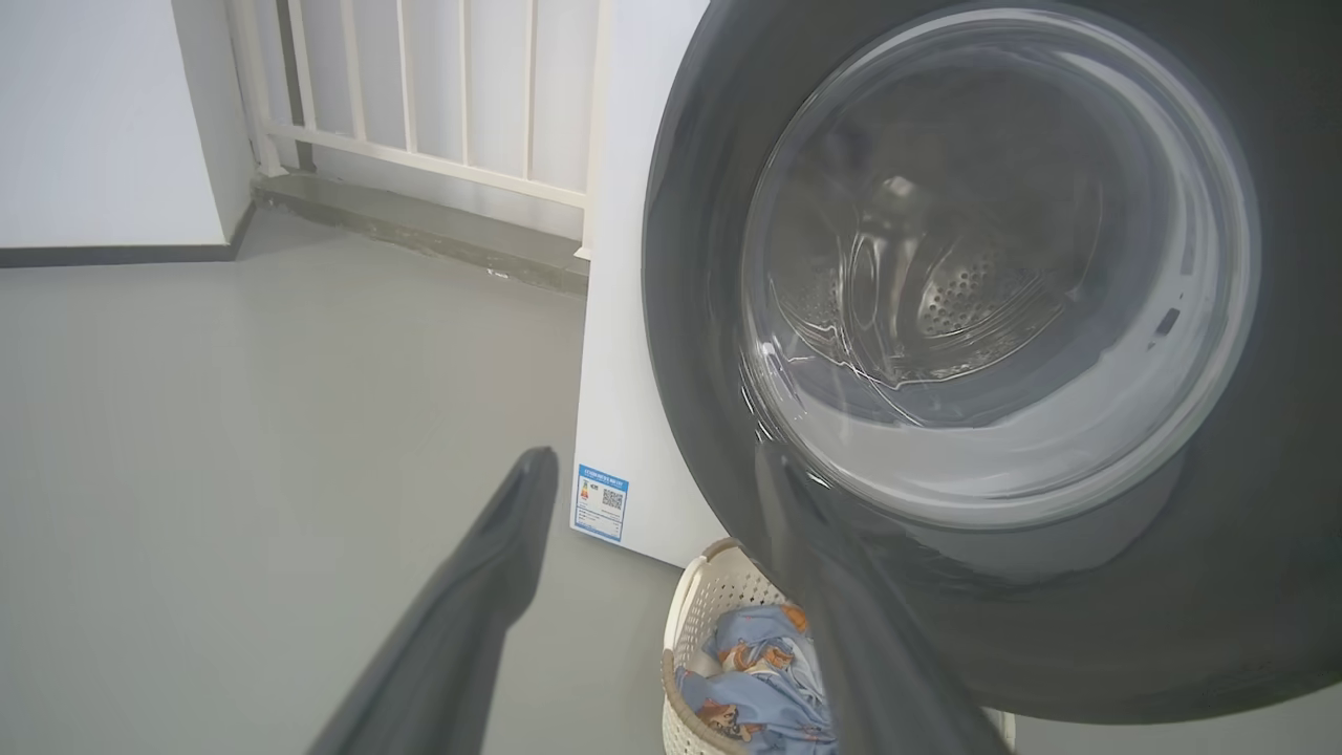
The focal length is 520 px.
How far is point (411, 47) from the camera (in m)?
1.189
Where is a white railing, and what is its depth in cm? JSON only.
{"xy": [267, 127], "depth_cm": 132.4}
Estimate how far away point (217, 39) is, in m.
1.088
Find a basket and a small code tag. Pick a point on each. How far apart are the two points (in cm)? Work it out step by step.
Basket: at (724, 585), depth ≈ 56.6 cm
Small code tag: at (603, 491), depth ≈ 62.7 cm
Gap across the image ≈ 16.6 cm
Depth gap = 62.7 − 56.6 = 6.1 cm
Straight-line distance = √(gap across the image² + depth gap²) = √(16.6² + 6.1²) = 17.7 cm
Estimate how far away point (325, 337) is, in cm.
100.0
